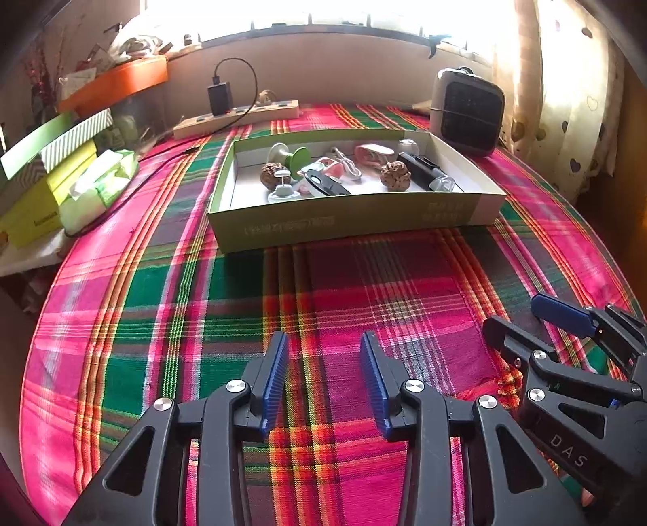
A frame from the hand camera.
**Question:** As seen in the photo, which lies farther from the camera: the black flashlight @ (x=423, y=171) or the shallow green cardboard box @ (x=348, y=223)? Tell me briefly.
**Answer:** The black flashlight sits farther back.

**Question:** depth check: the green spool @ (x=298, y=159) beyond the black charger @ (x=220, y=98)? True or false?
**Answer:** false

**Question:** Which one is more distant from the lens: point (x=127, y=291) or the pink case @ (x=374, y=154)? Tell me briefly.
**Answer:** My answer is the pink case @ (x=374, y=154).

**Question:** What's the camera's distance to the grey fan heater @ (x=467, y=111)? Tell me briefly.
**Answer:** About 261 millimeters.

